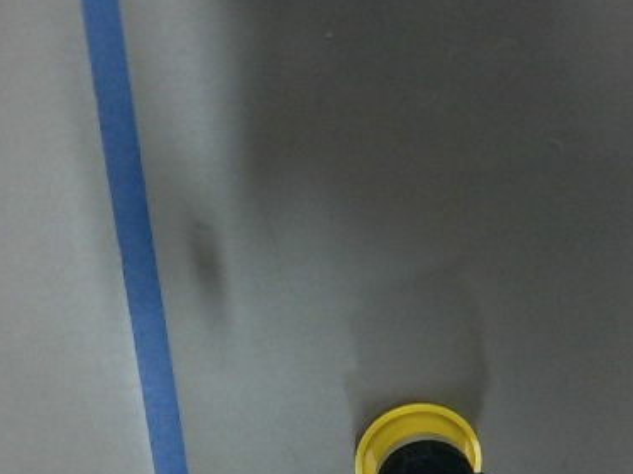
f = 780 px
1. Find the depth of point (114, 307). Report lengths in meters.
Approximately 0.230m.
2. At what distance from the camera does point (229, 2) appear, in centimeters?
Approximately 21.1cm.
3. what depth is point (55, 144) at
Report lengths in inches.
Approximately 8.6in.
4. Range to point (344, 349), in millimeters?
Approximately 236mm.
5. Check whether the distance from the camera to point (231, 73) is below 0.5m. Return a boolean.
True
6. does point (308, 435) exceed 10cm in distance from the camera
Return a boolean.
True
